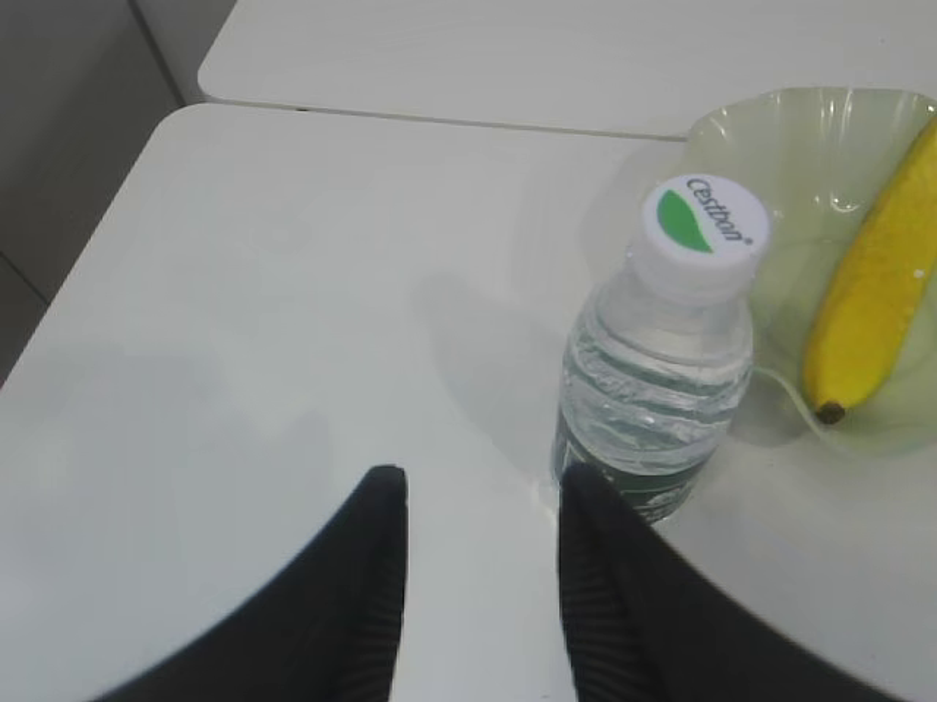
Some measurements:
[request] Which has the larger depth value, the bottle or the pale green plate?
[reply] The pale green plate
[request] Compare the depth of the banana and the white-and-green cap; which is closer to the camera?
[reply] The white-and-green cap
[request] Teleop here, how wide is the white-and-green cap so I can set the jaws? I need it in centimetres.
[reply] 2.8 cm
